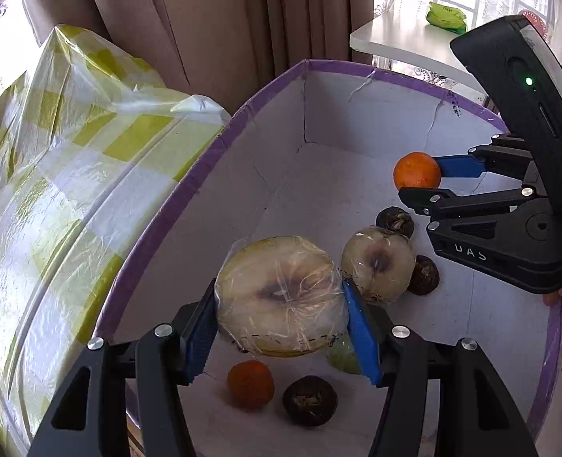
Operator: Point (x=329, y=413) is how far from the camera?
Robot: 139mm
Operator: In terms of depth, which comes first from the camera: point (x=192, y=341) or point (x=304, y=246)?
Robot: point (x=192, y=341)
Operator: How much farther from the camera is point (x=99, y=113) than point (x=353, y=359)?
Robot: 62mm
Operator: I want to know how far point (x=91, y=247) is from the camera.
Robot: 116mm
